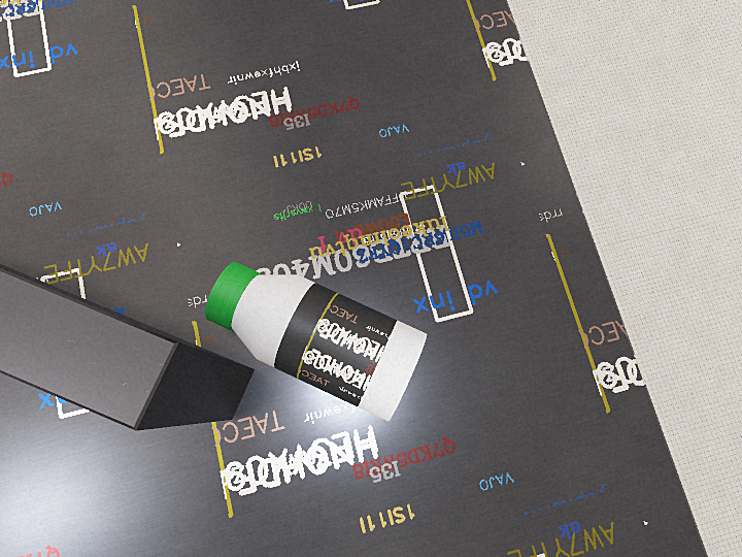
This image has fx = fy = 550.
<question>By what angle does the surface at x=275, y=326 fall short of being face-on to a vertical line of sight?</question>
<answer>About 16 deg</answer>
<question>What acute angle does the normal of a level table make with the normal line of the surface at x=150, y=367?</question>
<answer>About 0 deg</answer>
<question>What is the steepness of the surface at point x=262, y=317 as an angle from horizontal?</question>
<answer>About 27 deg</answer>
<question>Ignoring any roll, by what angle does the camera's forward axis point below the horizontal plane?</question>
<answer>About 77 deg</answer>
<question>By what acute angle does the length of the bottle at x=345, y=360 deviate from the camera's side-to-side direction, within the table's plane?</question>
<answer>About 25 deg</answer>
